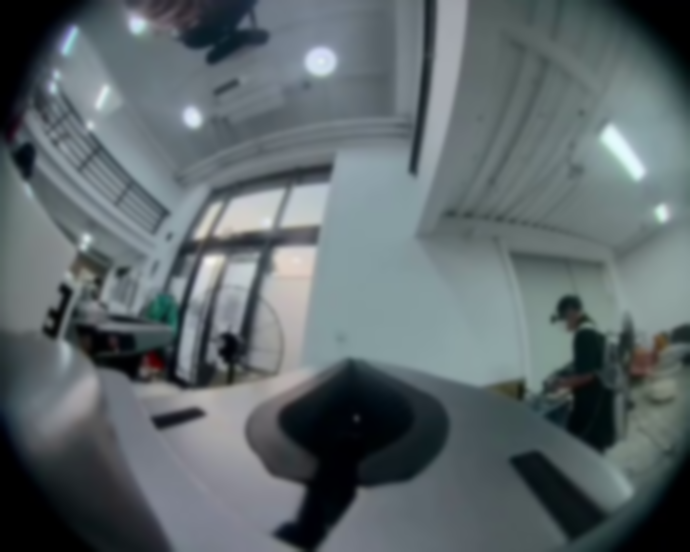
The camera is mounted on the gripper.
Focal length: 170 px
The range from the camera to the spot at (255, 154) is 3.44 m.
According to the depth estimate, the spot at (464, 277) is 1.73 m from the camera.
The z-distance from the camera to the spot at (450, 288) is 1.70 m.
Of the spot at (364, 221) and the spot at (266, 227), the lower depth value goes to the spot at (364, 221).
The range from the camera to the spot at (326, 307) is 1.81 m.
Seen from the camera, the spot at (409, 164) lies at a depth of 2.46 m.
